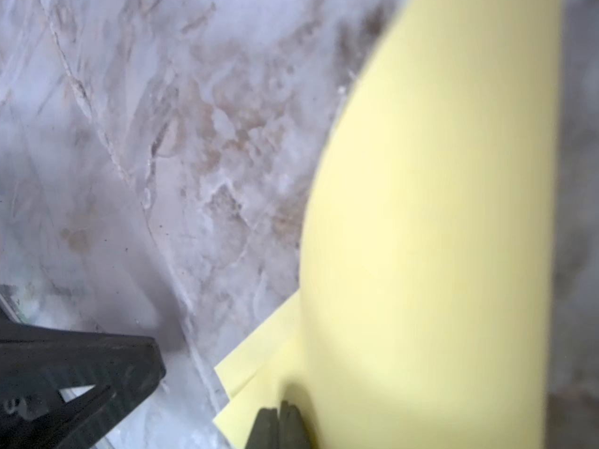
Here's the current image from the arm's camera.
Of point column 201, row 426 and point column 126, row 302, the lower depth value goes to point column 201, row 426.
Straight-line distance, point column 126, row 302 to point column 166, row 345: 3.6 cm.
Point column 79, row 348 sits 9.5 cm from the camera.
